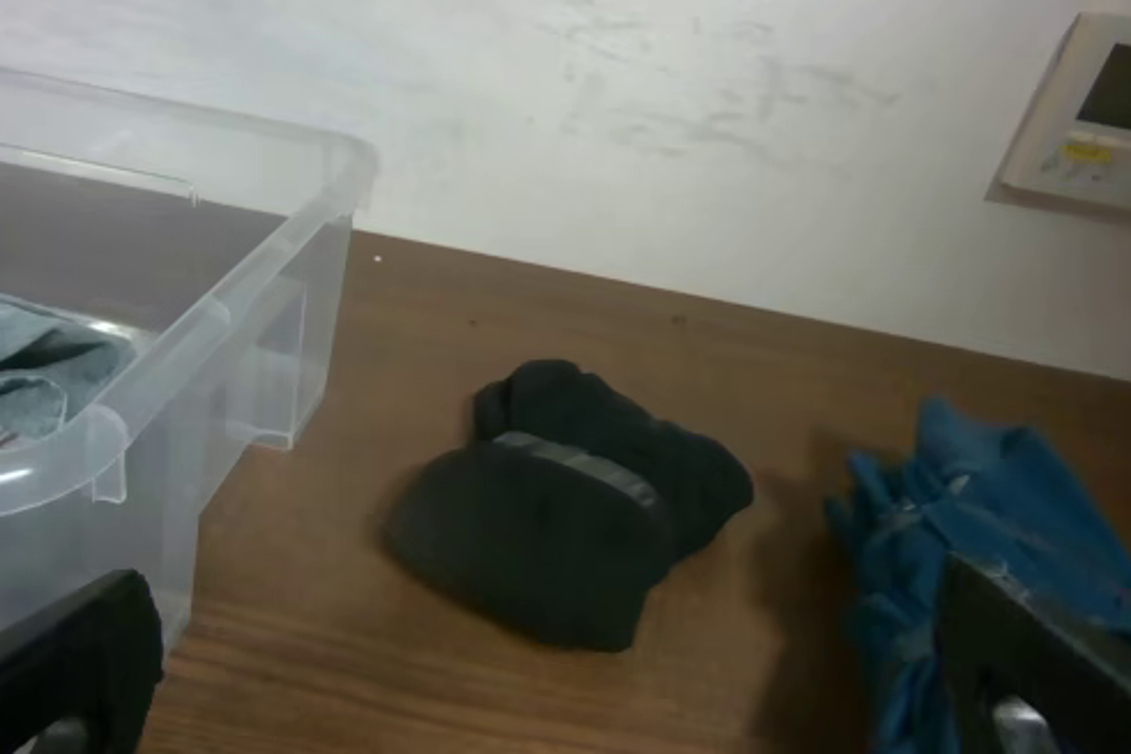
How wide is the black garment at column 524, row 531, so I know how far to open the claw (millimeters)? I'd estimate 102 millimeters.
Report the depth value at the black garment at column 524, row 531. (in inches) I'd say 11.7 inches.
